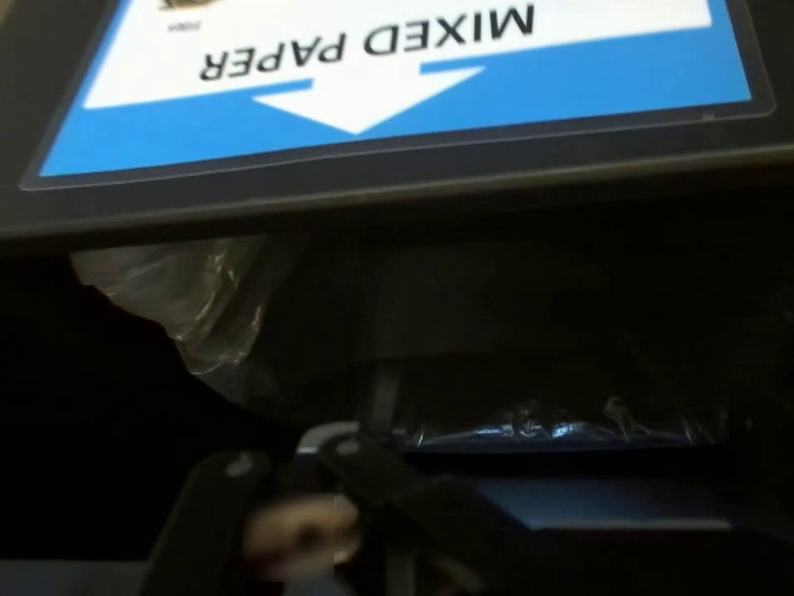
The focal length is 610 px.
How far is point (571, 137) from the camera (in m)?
0.214
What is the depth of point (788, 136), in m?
0.199
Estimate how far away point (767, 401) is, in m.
0.144
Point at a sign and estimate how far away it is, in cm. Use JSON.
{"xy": [225, 79], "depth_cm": 26.2}
